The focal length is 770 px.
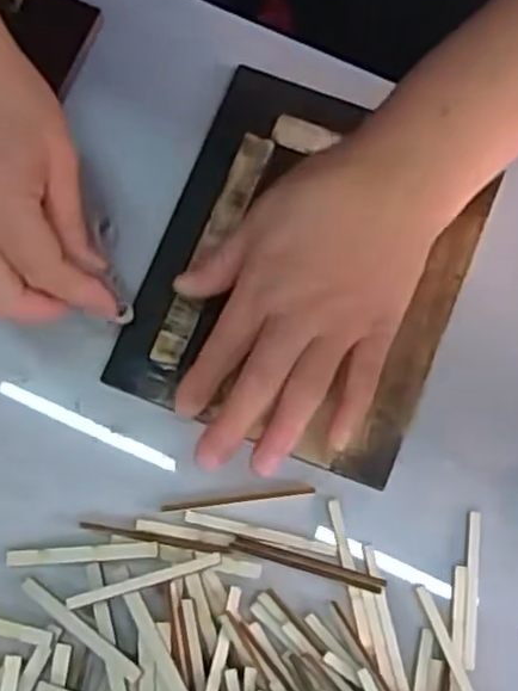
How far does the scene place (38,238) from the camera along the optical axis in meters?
0.36

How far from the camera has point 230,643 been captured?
358 mm

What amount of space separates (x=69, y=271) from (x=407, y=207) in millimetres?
160

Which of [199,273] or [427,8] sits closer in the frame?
[199,273]

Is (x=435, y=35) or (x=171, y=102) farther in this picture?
(x=435, y=35)

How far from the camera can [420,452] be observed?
398mm

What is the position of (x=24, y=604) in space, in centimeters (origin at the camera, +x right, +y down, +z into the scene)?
(-12.0, 13.2, 37.5)

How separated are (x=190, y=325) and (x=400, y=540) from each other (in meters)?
0.16

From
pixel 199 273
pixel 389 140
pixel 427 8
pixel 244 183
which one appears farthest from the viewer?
pixel 427 8

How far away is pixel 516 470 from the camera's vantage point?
39.5 centimetres

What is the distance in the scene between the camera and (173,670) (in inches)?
13.84

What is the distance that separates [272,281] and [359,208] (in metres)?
0.05

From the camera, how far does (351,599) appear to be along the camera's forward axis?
373 mm

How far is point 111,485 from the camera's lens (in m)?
0.40

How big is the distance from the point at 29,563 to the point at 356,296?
0.21 metres

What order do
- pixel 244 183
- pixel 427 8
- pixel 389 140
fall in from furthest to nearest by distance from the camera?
pixel 427 8
pixel 244 183
pixel 389 140

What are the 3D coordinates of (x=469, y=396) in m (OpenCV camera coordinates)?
(0.112, 0.028, 0.410)

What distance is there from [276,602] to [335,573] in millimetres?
34

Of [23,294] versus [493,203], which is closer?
[23,294]

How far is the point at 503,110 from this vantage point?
34.0 centimetres

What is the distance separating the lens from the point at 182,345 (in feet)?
1.35

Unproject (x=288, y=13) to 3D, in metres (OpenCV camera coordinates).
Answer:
(0.021, -0.235, 0.598)

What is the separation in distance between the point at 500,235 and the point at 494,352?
64 mm
